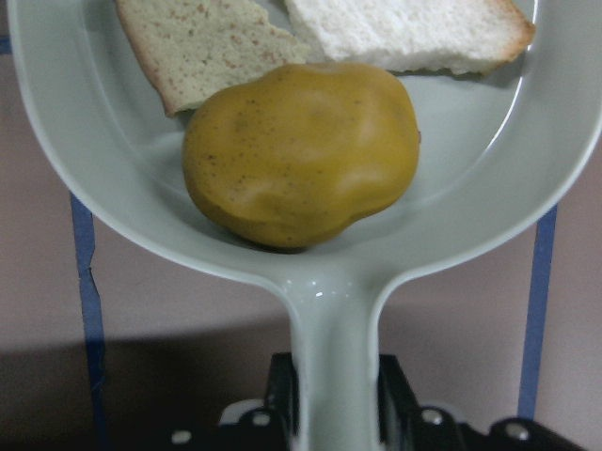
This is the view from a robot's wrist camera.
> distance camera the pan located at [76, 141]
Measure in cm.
15.5 centimetres
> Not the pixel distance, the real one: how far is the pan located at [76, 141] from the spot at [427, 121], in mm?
145 millimetres
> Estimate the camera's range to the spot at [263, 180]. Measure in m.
0.148 metres
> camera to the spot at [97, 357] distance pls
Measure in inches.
9.4 inches
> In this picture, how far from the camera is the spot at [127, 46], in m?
0.186 metres
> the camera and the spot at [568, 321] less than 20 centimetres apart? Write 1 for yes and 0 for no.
0
